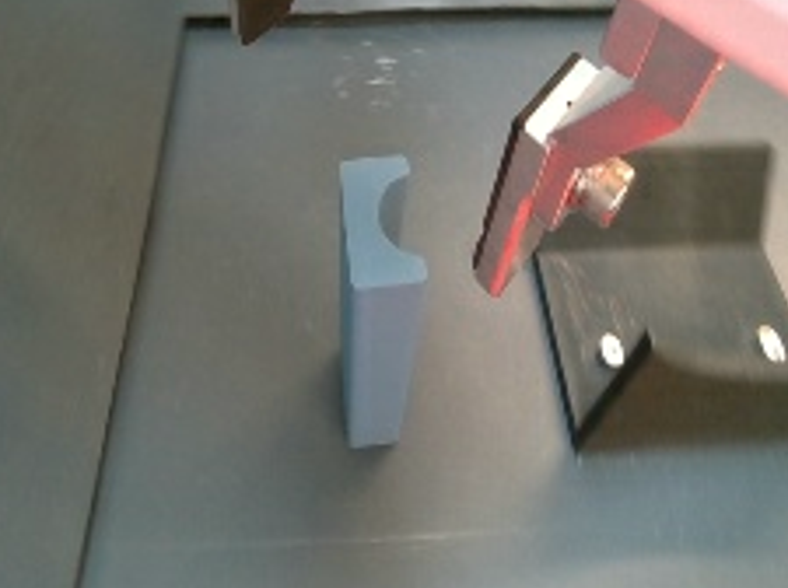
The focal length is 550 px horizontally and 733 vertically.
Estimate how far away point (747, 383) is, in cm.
19.9
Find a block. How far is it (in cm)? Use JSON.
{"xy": [383, 285], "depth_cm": 16.4}
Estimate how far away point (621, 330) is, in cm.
26.1
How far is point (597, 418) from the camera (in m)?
0.221
